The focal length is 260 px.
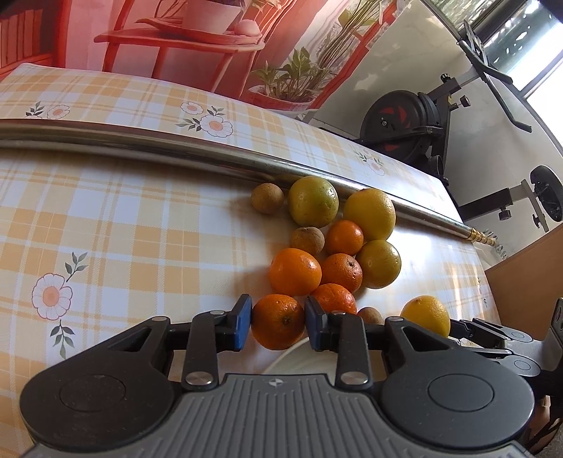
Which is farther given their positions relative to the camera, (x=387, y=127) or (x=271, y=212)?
(x=387, y=127)

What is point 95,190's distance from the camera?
16.5cm

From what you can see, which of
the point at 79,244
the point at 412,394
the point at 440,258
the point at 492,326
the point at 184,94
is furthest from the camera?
the point at 440,258

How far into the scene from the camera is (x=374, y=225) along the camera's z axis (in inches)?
9.56

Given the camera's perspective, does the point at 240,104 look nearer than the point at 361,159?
Yes

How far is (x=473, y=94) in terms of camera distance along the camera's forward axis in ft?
3.08

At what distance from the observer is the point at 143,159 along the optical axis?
188 mm

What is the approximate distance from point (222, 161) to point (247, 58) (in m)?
0.59

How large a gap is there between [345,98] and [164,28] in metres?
1.15

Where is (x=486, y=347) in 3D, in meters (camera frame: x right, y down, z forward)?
(0.222, 0.114, 0.193)

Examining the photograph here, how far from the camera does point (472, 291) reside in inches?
14.99

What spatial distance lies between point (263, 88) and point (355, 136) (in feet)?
3.09

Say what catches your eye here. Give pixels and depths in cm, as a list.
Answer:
- yellow plaid tablecloth [123,229]: 16.5 cm

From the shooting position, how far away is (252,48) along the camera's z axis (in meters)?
0.58

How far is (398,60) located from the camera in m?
1.07

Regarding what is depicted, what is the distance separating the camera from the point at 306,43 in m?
0.66

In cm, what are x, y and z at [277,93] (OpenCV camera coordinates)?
(0.3, -51.1, 82.9)

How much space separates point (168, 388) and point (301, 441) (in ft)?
0.11
